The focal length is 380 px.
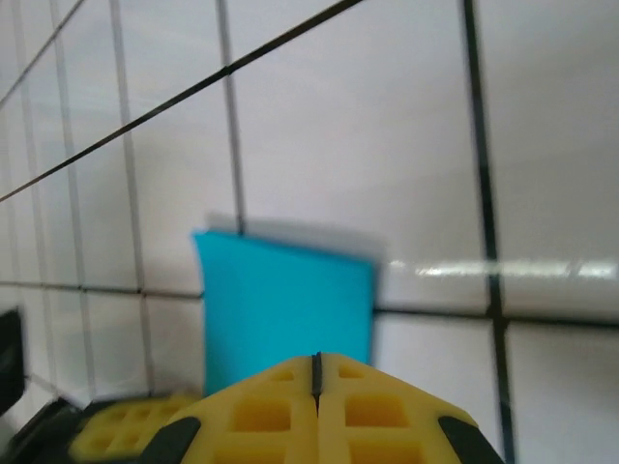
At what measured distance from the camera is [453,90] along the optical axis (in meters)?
0.103

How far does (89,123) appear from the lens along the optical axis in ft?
0.869

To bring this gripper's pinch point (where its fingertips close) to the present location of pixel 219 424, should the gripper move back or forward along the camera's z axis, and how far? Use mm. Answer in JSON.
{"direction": "back", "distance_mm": 31}

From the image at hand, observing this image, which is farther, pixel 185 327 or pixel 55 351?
pixel 55 351

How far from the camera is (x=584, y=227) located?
0.086 m

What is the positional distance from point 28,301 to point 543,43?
1.591 feet

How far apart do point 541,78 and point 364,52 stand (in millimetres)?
53

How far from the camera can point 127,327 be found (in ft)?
0.809

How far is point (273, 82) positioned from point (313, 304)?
8.6cm

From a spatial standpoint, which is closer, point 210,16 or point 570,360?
point 570,360

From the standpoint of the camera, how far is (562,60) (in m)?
0.087

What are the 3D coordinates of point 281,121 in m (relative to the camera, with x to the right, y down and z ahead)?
(-0.010, -0.044, 0.145)

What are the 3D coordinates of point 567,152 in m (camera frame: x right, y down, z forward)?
(0.060, -0.019, 0.088)

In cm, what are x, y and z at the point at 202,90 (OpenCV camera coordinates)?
(-4.9, -6.8, 17.6)

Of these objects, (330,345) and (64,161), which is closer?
(330,345)

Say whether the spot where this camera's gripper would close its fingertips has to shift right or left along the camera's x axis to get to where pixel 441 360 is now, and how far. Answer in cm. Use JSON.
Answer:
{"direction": "right", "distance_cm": 3.6}

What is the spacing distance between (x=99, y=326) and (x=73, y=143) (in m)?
0.139

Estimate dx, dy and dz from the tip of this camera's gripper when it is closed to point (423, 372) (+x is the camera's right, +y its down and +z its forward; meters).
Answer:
(0.032, 0.007, 0.022)

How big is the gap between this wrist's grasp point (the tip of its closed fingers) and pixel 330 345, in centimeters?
4.3

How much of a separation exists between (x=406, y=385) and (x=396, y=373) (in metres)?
0.050

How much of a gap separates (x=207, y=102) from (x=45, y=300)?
0.303 metres

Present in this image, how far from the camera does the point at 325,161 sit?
0.133m

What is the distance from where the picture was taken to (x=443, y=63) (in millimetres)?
105

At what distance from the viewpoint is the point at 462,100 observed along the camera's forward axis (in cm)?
10.2

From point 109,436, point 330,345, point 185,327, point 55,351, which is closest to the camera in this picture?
point 330,345

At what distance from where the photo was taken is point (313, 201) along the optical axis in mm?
138

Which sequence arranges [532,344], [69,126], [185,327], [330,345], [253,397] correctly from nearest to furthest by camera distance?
[253,397], [532,344], [330,345], [185,327], [69,126]
